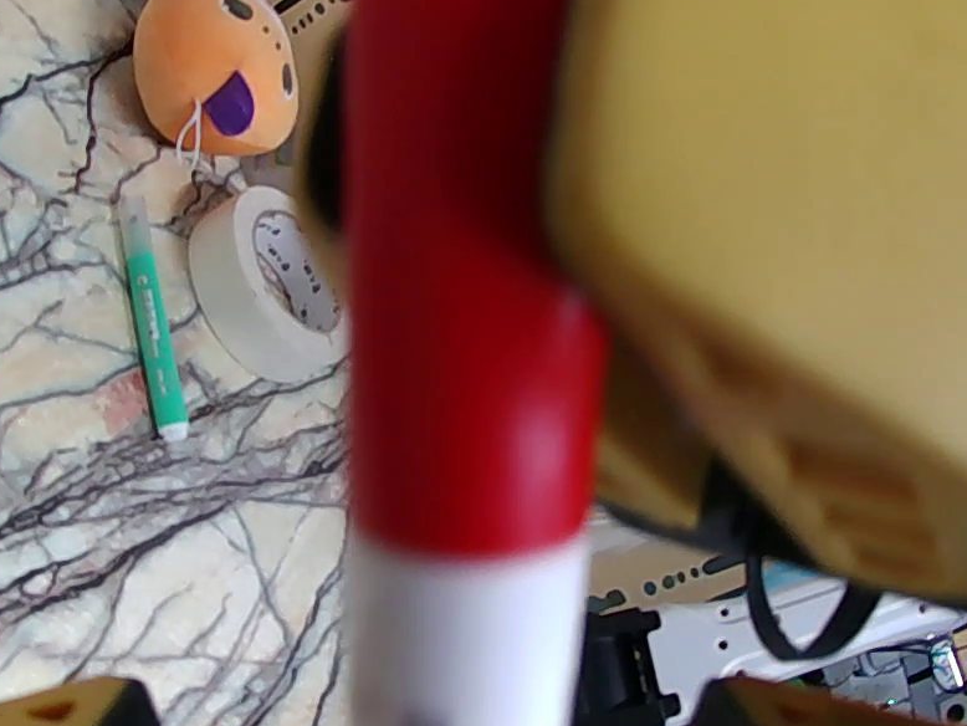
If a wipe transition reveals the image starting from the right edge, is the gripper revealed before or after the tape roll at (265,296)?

before

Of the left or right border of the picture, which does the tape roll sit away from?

right

